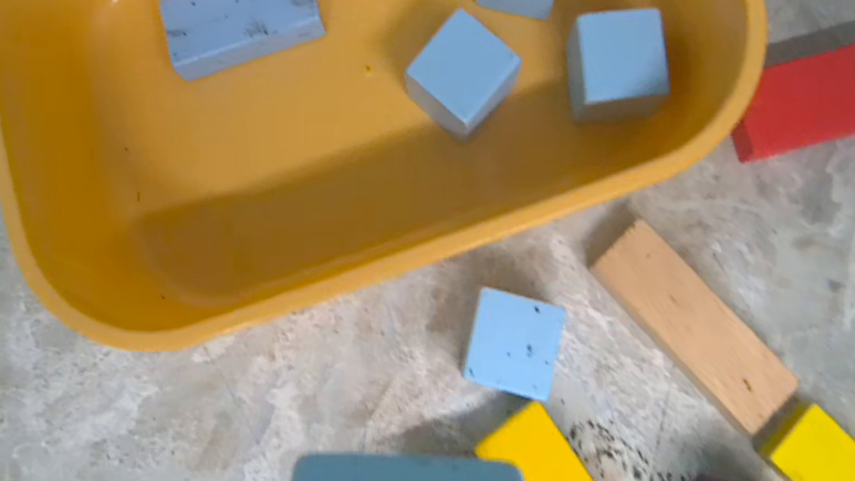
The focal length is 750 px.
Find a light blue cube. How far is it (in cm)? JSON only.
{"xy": [613, 43], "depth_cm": 26.4}
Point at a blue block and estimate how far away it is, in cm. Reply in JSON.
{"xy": [244, 16], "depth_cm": 29.1}
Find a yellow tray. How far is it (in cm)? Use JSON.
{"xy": [222, 199], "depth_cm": 29.5}
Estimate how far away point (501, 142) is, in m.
0.290
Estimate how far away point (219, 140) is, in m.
0.299
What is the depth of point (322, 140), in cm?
29.6
